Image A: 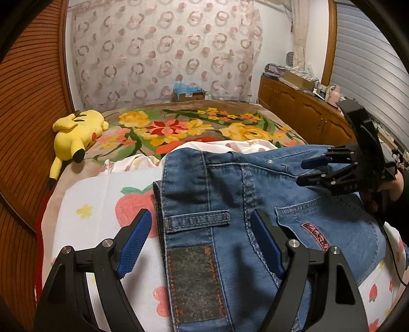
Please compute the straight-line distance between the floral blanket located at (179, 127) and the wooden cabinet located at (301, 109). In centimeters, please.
126 centimeters
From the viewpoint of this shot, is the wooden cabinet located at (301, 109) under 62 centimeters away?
no
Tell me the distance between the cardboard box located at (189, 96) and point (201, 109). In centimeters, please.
58 centimeters
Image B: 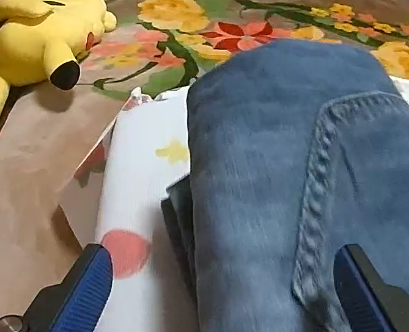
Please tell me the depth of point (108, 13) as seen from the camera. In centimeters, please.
94 centimeters
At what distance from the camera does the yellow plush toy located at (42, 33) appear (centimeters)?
67 centimeters
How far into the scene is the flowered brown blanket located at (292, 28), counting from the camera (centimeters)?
99 centimeters
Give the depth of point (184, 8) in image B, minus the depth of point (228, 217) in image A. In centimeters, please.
90 centimeters
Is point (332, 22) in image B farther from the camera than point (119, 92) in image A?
no
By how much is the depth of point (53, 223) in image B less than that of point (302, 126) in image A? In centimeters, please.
85 centimeters
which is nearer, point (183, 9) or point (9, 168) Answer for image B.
point (9, 168)
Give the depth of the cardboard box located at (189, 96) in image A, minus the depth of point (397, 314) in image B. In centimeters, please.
144 centimeters
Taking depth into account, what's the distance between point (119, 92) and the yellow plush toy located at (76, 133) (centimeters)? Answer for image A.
120 centimeters
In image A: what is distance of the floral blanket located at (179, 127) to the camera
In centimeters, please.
86 centimeters
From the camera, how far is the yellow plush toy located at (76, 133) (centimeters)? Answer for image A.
52 centimeters
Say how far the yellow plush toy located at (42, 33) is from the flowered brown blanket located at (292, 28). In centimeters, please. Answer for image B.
66 centimeters
